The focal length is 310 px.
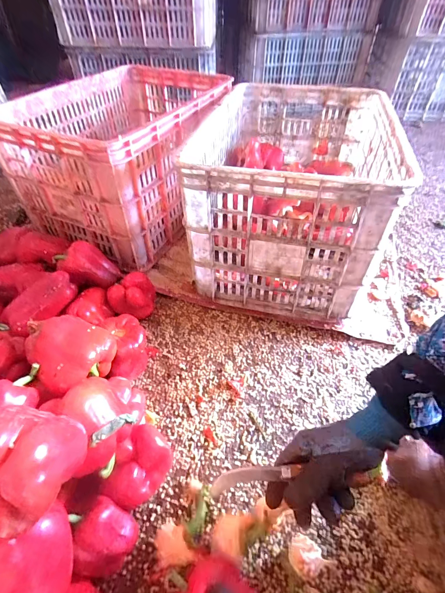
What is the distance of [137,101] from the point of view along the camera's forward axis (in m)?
0.975

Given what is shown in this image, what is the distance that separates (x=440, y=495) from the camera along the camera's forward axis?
43.0 centimetres

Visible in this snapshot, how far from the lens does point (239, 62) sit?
1451 mm

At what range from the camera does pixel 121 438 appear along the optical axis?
0.404 metres

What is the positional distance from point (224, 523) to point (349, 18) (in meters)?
1.711

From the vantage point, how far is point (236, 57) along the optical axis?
56.48 inches

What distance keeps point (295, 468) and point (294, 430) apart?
13.3 centimetres

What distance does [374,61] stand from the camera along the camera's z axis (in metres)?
1.428

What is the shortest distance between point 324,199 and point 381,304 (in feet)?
1.071

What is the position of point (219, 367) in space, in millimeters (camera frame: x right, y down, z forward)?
(-5, 129, 569)

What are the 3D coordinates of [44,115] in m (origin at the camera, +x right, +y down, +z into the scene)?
(-0.425, -0.434, 0.743)

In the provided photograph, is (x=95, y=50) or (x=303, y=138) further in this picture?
(x=95, y=50)

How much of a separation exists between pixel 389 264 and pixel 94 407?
70.0cm

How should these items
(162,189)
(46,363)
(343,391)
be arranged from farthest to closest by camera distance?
(162,189) → (343,391) → (46,363)

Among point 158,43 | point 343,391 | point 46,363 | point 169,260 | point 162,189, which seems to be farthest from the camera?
point 158,43

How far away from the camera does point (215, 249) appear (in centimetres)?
55.8

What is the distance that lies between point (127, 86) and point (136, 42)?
0.273m

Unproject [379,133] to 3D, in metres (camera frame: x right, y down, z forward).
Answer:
(0.329, -0.344, 0.654)

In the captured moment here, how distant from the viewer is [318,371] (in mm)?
562

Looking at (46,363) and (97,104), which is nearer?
(46,363)

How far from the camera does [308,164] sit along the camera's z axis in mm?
883

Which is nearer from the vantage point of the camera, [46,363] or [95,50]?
[46,363]

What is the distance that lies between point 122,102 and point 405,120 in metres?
1.187
